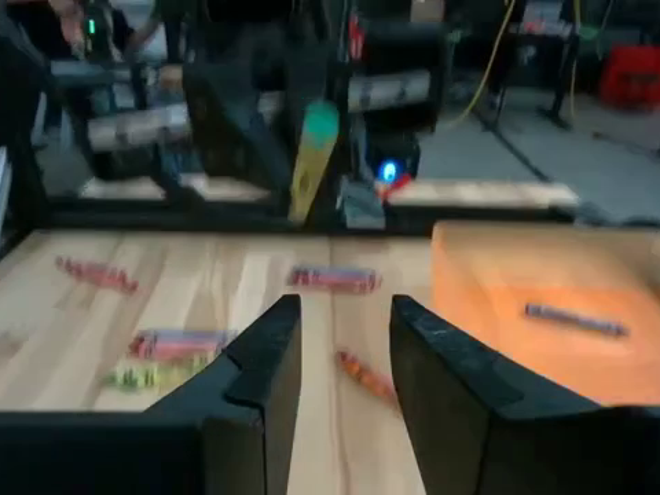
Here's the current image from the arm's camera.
Query: Check: pixel column 349, row 358 nearer than 22 centimetres to camera? Write 1 for yes and 0 for no.
Result: 0
Query: depth of the crayon end-on @ column 369, row 376
[centimeters]
Result: 36.8
Query: Figure out whether pixel column 167, row 238 or pixel column 535, row 249 is nearer the camera.
Result: pixel column 535, row 249
Query: how about pixel column 454, row 415, is it farther than 3 centimetres from the camera
Write 1 for yes and 0 for no.
Result: 1
Query: Given pixel column 215, row 319 and pixel column 206, row 43, return the one farther from the camera.
Result: pixel column 215, row 319
Query: Distance from pixel column 535, row 249 to the crayon end-on @ column 369, row 376 in centimeters?
Result: 23.6
Query: Check: pixel column 153, row 109 nearer than 10 centimetres to camera? Write 1 for yes and 0 for no.
Result: 0
Query: I need the actual distance from pixel column 206, row 43 to pixel column 349, row 358, not the on-screen one. [centimeters]
Result: 26.9
